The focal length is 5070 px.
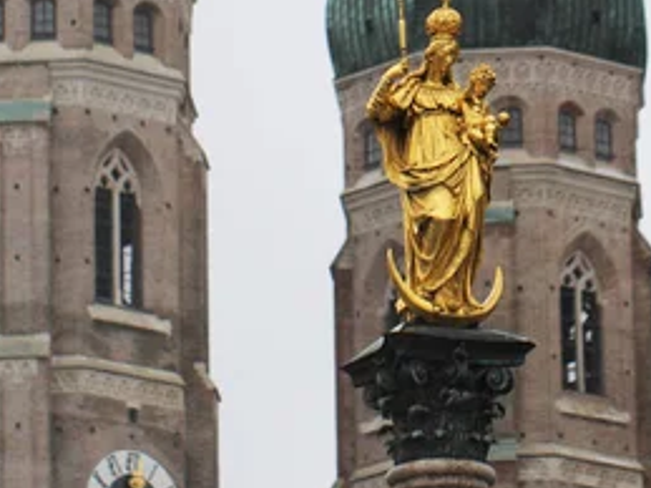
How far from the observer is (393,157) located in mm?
42655

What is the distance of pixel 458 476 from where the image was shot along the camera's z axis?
41.6m

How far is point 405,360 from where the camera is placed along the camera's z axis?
41855 millimetres

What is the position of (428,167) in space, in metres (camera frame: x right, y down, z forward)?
(0.86, -0.64, 42.28)

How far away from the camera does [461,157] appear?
42314mm

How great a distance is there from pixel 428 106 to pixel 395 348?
2130mm

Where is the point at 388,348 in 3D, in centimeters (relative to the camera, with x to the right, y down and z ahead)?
(52, 86, 4198)

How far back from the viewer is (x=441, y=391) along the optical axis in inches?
1644

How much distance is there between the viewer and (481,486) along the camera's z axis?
137 feet

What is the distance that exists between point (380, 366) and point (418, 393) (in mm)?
470

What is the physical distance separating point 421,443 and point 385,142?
106 inches

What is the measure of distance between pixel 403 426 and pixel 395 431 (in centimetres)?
20

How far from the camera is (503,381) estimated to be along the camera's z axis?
138ft

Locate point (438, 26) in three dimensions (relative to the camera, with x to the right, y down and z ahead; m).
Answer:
(0.96, -1.84, 42.84)

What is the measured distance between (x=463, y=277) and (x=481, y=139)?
1.29 metres

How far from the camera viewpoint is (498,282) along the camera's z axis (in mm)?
42604

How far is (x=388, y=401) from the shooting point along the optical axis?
4198 cm
